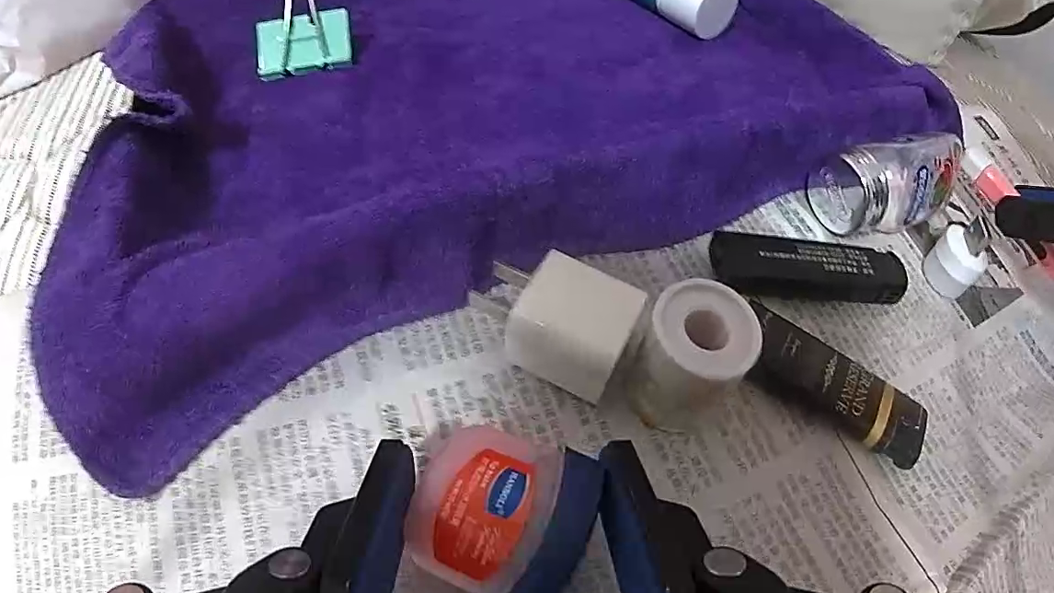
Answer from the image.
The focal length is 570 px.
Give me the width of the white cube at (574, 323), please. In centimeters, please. Approximately 2.9cm.
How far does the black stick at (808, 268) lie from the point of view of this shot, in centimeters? Approximately 16.5cm.
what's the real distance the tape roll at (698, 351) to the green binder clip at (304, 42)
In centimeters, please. That's roughly 20.5cm.
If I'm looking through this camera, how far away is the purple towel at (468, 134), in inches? 7.9in.
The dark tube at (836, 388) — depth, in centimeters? Looks like 14.2cm.
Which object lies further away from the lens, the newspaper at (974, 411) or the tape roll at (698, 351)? That would be the newspaper.
